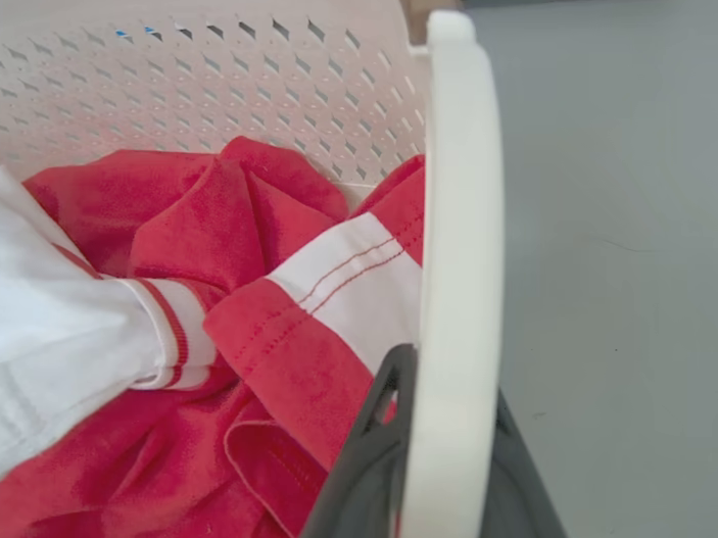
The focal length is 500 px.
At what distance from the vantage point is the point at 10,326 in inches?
5.75

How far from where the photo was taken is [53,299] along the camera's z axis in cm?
14.7

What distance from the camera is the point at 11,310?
0.146m

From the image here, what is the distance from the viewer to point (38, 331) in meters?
0.146

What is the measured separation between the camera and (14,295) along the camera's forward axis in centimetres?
14.6

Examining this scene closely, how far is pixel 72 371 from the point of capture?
0.485 ft
